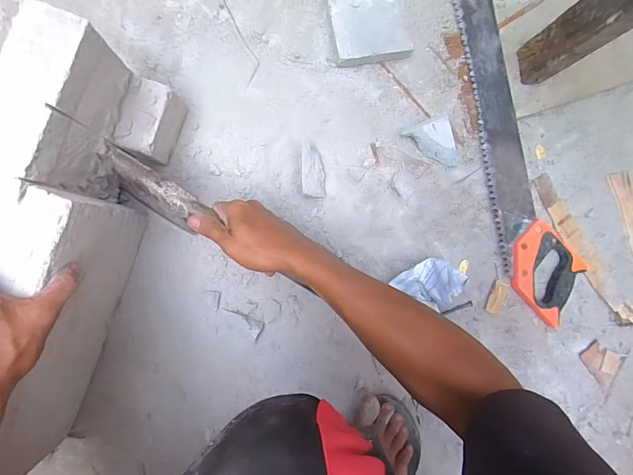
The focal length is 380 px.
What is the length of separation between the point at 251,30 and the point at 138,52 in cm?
16.7

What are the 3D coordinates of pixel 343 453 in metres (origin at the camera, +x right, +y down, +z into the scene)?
(0.017, 0.134, 0.232)

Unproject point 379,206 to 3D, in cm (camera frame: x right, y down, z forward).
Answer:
(10.0, -4.8, 58.2)

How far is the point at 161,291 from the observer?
0.558m

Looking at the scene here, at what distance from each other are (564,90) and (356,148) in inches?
14.48

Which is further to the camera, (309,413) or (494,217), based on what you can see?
(494,217)

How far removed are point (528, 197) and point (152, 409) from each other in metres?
0.665

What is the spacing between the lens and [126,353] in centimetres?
55.4

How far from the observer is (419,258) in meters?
0.580

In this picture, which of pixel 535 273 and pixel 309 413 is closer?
pixel 309 413

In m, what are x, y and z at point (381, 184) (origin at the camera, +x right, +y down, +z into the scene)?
(0.103, -0.083, 0.584)

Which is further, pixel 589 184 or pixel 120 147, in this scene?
pixel 589 184

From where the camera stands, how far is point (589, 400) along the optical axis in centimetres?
61.0

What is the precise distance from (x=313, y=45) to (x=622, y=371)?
746mm

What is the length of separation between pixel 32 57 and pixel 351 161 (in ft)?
1.264

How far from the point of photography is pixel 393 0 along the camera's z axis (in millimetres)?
567

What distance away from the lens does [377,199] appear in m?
0.583

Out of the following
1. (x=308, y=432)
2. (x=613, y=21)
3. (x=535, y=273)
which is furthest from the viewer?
(x=535, y=273)

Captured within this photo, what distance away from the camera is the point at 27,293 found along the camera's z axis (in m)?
0.358

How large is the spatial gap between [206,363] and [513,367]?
0.483 m

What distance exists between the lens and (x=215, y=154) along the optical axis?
56.8 cm

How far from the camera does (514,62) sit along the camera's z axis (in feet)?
1.983

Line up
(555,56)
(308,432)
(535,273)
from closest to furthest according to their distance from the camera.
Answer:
1. (308,432)
2. (555,56)
3. (535,273)
